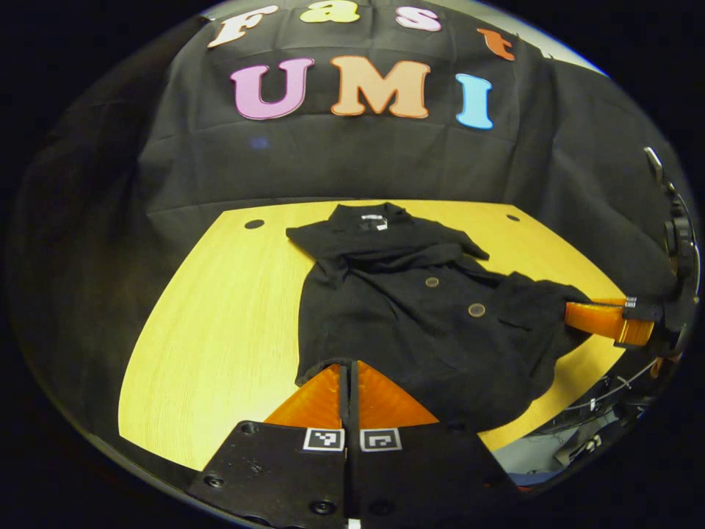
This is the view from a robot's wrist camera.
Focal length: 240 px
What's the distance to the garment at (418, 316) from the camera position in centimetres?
26.7
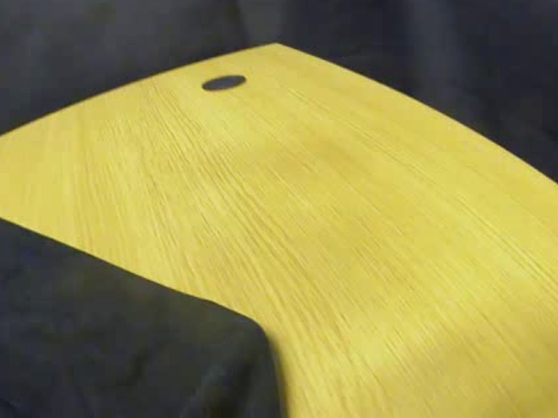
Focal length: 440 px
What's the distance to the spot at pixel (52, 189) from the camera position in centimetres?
36.5
